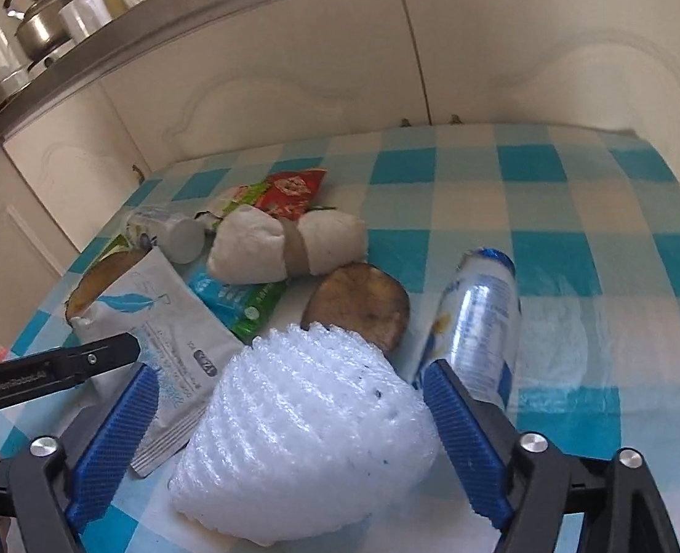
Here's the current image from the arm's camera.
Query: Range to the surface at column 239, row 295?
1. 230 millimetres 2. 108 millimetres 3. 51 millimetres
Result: 1.
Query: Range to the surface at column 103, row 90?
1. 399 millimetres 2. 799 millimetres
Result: 1.
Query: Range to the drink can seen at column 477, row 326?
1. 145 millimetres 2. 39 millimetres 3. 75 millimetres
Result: 1.
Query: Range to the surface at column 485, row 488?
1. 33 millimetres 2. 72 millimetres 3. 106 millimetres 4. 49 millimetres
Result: 2.
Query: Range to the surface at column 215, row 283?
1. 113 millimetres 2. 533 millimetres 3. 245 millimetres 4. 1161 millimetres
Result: 3.
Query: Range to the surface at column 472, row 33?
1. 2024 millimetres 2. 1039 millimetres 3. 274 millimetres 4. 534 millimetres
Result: 3.
